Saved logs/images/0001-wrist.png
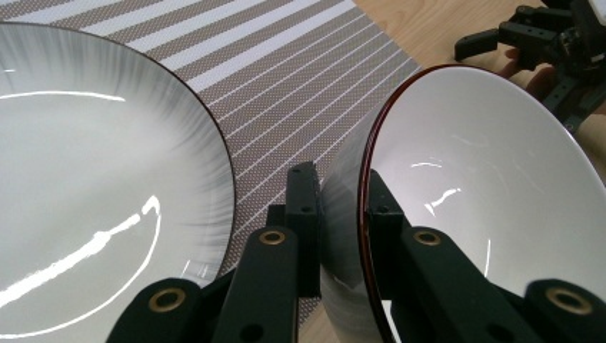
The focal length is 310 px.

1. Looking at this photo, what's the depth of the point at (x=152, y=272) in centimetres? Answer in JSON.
{"estimate_cm": 15.5}
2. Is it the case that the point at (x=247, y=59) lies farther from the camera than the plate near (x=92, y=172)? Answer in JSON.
{"estimate": true}
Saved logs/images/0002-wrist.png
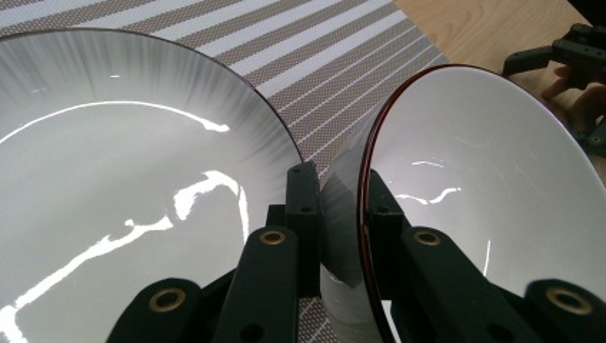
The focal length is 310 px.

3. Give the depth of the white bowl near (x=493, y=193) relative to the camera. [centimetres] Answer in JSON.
{"estimate_cm": 15.5}
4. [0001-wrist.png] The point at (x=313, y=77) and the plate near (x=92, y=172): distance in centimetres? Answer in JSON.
{"estimate_cm": 16.8}
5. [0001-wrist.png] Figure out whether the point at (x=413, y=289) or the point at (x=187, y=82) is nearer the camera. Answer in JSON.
{"estimate": "point at (x=413, y=289)"}
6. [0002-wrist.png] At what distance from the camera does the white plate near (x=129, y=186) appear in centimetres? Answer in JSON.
{"estimate_cm": 15.8}
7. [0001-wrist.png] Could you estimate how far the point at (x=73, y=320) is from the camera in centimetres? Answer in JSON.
{"estimate_cm": 13.9}
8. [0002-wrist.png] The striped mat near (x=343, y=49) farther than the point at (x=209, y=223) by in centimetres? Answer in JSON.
{"estimate_cm": 9.3}
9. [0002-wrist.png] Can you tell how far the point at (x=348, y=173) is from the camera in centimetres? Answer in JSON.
{"estimate_cm": 8.4}
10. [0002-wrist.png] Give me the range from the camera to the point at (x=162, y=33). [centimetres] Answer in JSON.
{"estimate_cm": 20.3}
